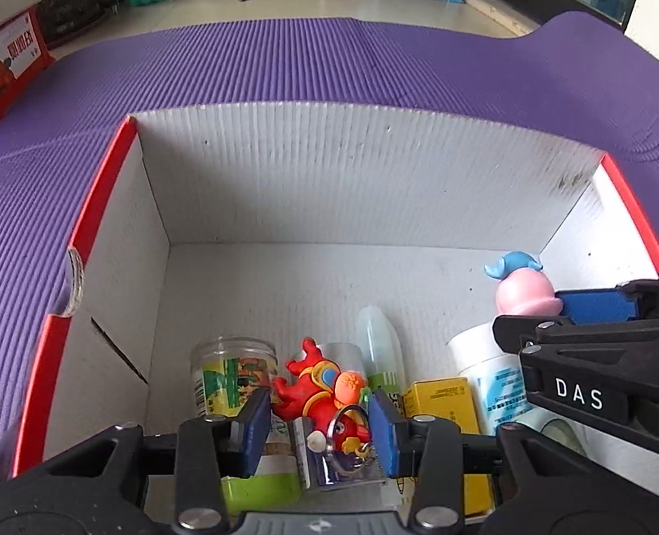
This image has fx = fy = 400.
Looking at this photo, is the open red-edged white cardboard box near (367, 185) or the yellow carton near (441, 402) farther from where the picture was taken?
The open red-edged white cardboard box is deeper.
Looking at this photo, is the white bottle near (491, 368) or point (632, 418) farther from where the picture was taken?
The white bottle near (491, 368) is deeper.
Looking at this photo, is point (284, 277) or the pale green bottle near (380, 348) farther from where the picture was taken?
Point (284, 277) is deeper.
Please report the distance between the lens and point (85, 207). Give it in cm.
That's 14 cm.
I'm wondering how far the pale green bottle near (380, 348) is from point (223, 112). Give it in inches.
Around 6 in.
